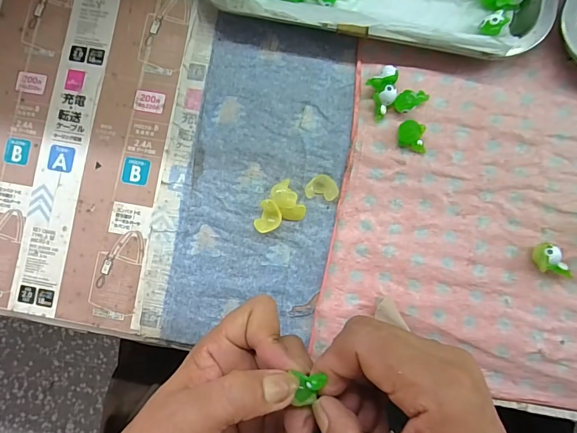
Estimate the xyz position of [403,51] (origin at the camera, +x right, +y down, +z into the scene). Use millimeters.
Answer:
(87, -125, 298)

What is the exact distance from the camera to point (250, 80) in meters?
0.30

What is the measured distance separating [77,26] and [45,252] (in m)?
0.18

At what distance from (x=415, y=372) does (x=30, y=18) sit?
374 millimetres

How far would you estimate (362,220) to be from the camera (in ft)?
0.96

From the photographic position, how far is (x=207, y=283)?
0.29 m

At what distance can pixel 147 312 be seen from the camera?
0.938 ft

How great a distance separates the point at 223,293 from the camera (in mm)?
285

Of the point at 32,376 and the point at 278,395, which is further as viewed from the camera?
the point at 32,376

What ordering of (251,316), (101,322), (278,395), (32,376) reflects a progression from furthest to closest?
(32,376)
(101,322)
(251,316)
(278,395)

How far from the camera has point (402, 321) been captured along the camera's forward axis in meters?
0.28

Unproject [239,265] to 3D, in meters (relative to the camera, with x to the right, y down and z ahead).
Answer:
(-0.037, 0.037, 0.287)

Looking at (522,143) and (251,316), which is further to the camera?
(522,143)

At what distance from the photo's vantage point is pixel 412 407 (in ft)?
0.58

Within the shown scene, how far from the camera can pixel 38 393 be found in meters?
1.01

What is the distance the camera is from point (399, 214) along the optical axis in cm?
29.5

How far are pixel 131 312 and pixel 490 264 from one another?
0.27 meters

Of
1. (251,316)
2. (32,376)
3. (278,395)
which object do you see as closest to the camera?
(278,395)

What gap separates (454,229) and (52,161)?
31.1 cm

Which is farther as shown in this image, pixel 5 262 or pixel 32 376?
pixel 32 376

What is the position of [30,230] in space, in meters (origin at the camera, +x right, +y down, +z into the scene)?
(-0.200, 0.011, 0.290)

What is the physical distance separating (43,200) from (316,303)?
224 millimetres

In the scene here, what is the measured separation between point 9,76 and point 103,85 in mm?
78
